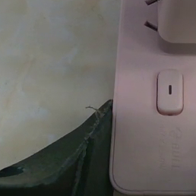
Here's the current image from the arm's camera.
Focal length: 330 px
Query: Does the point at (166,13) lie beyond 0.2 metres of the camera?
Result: No
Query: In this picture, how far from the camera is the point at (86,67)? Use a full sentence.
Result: The range from the camera to the point at (86,67) is 0.168 metres.
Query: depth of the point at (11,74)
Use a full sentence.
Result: From where the picture was taken, the point at (11,74) is about 0.172 metres away.
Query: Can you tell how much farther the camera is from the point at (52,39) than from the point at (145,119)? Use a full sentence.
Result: From the camera, the point at (52,39) is more distant than the point at (145,119) by 0.054 metres.
